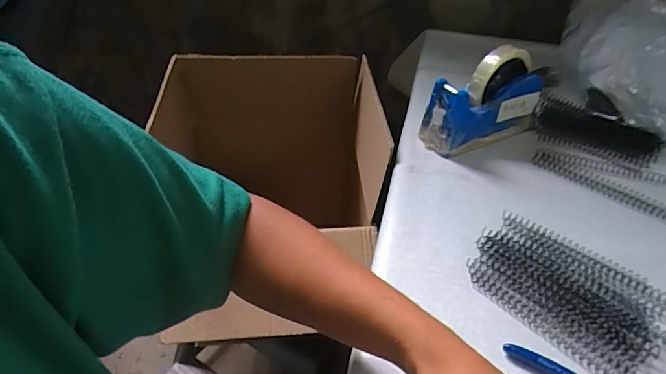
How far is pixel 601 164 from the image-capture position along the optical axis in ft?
1.905

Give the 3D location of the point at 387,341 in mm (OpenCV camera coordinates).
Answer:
(34, 95, 277)

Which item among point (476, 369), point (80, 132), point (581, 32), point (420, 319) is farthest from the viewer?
point (581, 32)

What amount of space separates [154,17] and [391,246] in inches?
37.31

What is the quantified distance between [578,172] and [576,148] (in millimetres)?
52

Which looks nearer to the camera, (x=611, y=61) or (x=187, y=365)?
(x=611, y=61)

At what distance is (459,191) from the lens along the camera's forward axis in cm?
53.2

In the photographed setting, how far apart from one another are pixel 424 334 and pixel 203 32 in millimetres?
1028

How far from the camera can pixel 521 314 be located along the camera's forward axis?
0.407 m

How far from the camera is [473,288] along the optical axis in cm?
42.6

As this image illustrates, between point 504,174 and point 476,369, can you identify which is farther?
point 504,174

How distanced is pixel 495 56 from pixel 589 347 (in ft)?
1.132

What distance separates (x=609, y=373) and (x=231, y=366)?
3.447 feet

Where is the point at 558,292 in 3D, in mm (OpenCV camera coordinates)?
(209, 98, 420)

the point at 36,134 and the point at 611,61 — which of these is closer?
the point at 36,134

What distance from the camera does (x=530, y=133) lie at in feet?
2.068

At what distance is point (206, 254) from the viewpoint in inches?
12.26

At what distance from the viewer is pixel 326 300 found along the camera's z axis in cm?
30.2

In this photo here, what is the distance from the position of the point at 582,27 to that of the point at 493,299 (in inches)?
20.36

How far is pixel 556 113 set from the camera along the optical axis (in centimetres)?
68.7

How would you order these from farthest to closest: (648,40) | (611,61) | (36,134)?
(611,61), (648,40), (36,134)

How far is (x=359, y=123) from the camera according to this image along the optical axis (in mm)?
597

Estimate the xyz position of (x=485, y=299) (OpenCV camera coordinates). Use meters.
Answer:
(0.141, 0.105, 0.419)
